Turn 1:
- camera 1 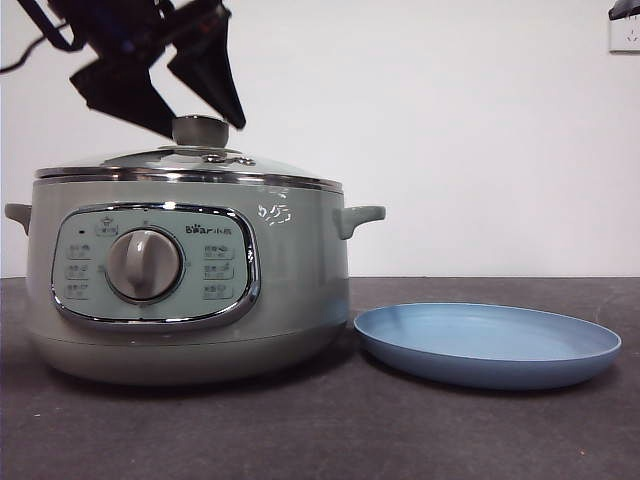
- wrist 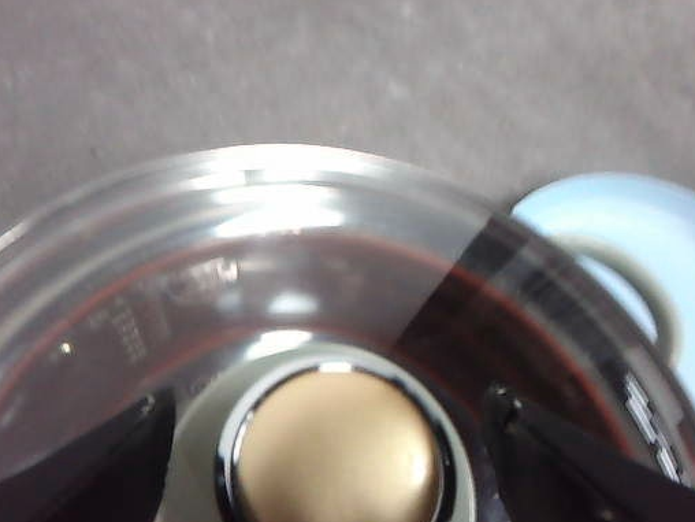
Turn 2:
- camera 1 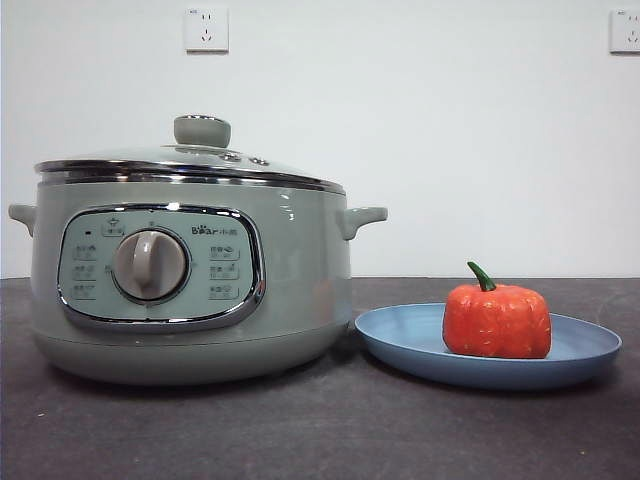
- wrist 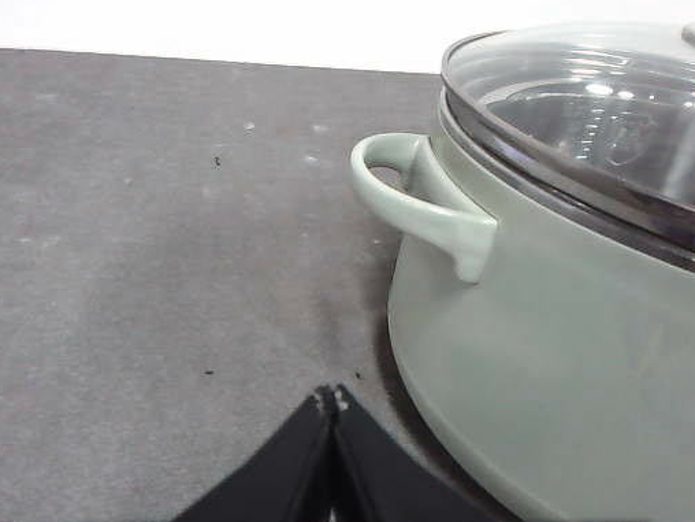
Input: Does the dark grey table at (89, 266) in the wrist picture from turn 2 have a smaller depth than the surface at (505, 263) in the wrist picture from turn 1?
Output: nope
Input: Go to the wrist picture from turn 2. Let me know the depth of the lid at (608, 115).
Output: 334 mm
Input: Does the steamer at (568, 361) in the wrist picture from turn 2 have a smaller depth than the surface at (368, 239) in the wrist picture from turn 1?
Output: yep
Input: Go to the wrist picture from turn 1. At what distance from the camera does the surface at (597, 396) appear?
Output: 203 mm
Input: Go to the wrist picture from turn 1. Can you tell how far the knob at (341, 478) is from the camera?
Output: 120 mm
